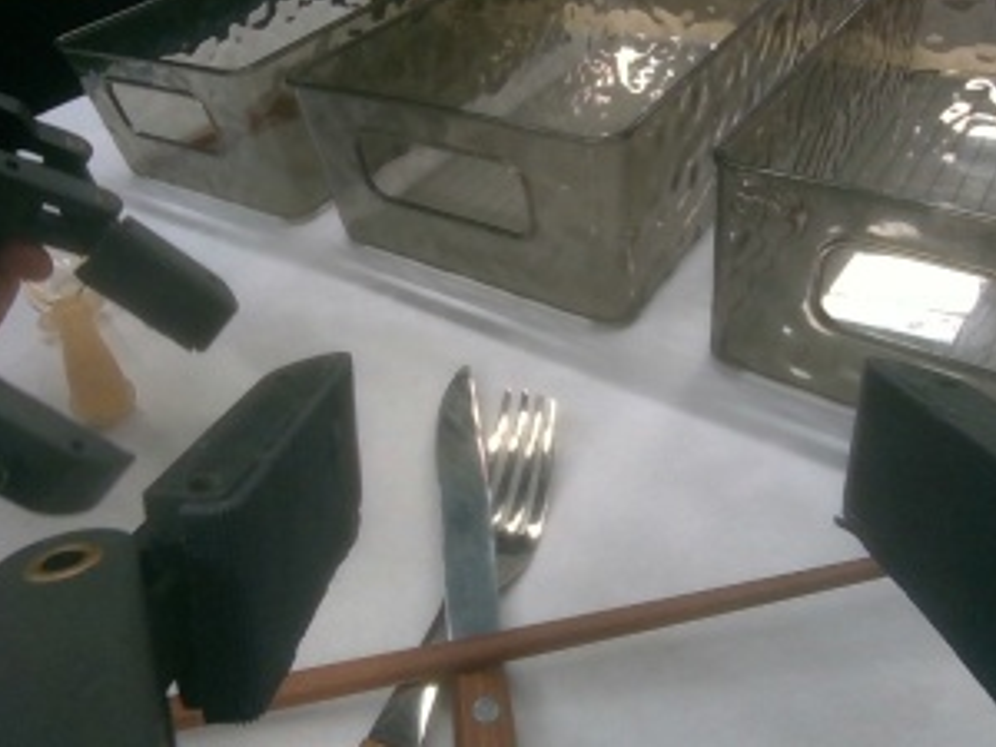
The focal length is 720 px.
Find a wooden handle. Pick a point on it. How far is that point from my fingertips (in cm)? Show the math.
Where the fingertips would meet: pixel (593, 404), depth ≈ 11.2 cm
Wooden handle: pixel (483, 708), depth ≈ 16.4 cm
Ahead = object depth − fingertip depth = 16.4 − 11.2 = 5.2 cm
Right of the fingertips ≈ -2.1 cm
Down from the fingertips ≈ 7.3 cm
Straight-line distance = √(ahead² + right² + down²) = √(5.2² + (-2.1)² + 7.3²) = 9.2 cm
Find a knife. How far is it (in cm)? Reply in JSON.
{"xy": [473, 589], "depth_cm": 18.9}
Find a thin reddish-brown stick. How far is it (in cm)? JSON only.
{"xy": [317, 685], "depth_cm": 17.0}
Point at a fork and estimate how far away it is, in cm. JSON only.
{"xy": [519, 439], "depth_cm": 23.3}
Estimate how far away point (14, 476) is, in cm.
15.1
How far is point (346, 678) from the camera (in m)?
0.17
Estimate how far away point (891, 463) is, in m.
0.09
